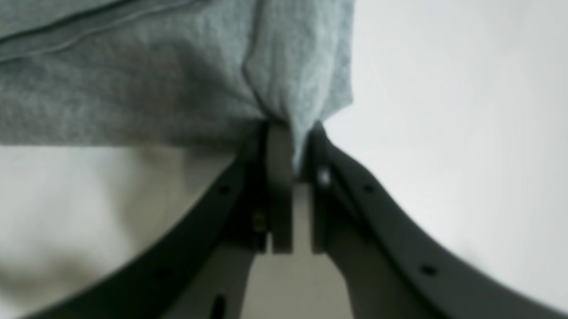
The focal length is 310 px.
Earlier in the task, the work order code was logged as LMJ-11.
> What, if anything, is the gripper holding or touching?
The gripper is pinching a piece of grey fabric.
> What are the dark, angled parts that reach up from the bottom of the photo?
The gripper's fingers
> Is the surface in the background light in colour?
Yes, it is whitish.
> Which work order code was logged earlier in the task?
The work order code logged was LMJ-11.
> Give me the depth of the T-shirt at (102, 84).
4.8 inches
